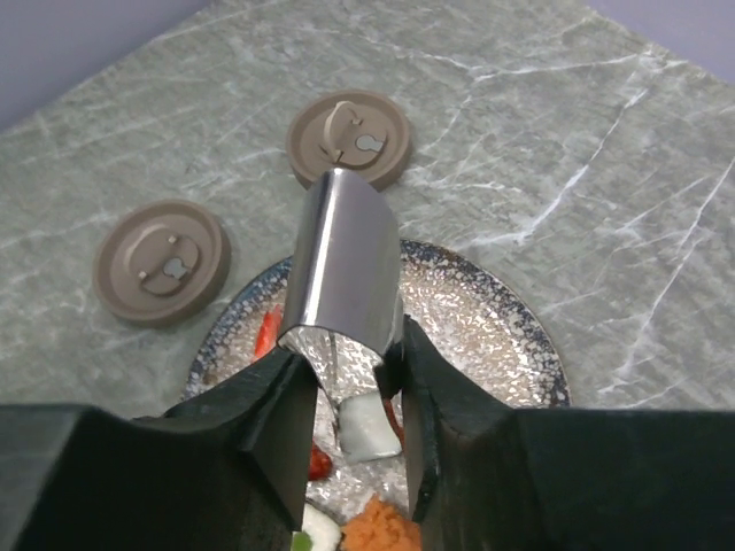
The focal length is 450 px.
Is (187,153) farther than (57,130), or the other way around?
(57,130)

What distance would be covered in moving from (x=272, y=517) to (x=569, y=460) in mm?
60

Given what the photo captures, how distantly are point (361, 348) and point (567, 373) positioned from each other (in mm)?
270

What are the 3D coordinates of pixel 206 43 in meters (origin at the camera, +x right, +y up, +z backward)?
(-0.196, 0.266, -0.517)

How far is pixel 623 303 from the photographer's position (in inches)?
13.62

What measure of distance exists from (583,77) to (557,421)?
1.623ft

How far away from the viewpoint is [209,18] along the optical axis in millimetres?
534

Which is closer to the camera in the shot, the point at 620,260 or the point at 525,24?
the point at 620,260

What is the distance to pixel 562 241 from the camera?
37.2cm

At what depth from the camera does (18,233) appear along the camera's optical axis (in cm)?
43.1

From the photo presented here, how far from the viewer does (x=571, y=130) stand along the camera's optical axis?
41.7cm

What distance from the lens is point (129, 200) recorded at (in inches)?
17.08

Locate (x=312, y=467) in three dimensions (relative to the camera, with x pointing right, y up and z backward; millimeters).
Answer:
(-42, -129, -297)

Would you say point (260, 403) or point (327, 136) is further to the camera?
point (327, 136)

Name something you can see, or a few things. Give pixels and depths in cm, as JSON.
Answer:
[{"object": "speckled plate", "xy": [504, 333], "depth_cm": 33.3}]

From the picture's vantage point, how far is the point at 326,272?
4.28 inches

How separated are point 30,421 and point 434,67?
49.5 cm

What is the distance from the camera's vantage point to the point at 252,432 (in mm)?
63
